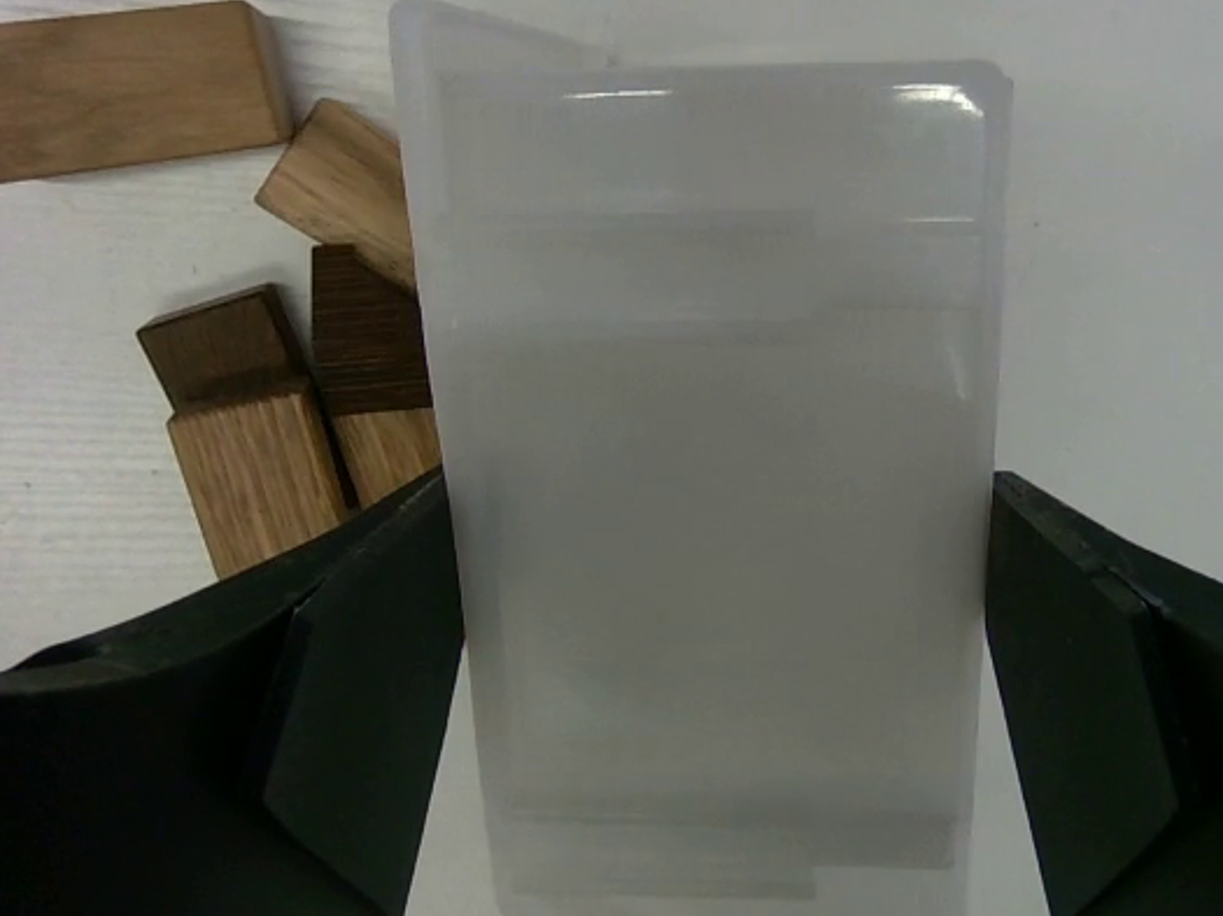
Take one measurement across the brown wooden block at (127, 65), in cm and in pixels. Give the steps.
True size ≈ 2.9 cm
Endpoints: (121, 13), (140, 161)
Apparent size = √((140 − 121)² + (161 − 13)²) = 149 px
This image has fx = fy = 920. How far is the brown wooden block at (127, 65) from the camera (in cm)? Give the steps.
Distance = focal length × true size / apparent size = 920 × 2.9 / 149 = 17.9 cm
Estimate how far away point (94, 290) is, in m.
0.216
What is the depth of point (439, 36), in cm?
22.4
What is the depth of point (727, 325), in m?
0.132
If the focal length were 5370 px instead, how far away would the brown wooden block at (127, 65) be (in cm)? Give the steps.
Distance = focal length × true size / apparent size = 5370 × 2.9 / 149 = 104.5 cm
